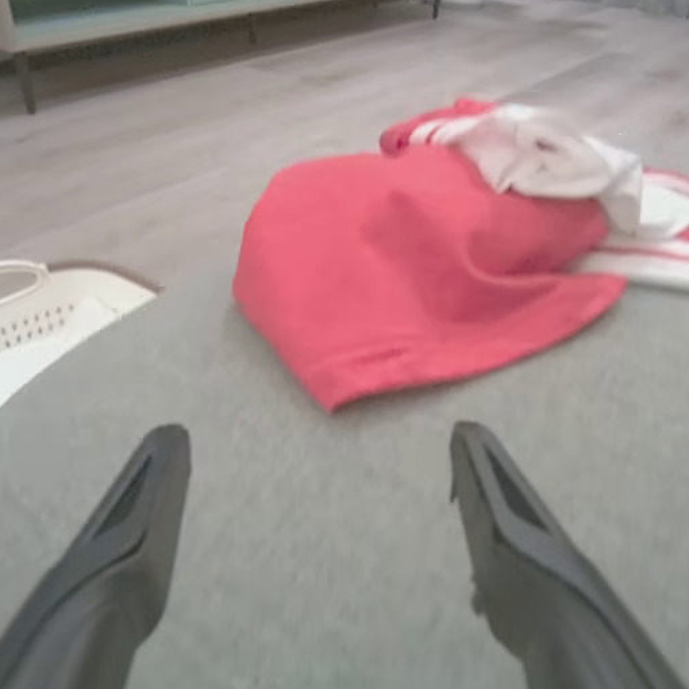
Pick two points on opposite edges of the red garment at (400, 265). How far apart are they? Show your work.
True span ≈ 14.9 cm
Edges: (239, 305), (603, 217)
Apparent span = √((603 - 239)² + (305 - 217)²) = 374 px
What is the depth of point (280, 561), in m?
0.186
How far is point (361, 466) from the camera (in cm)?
20.8
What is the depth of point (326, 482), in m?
0.204
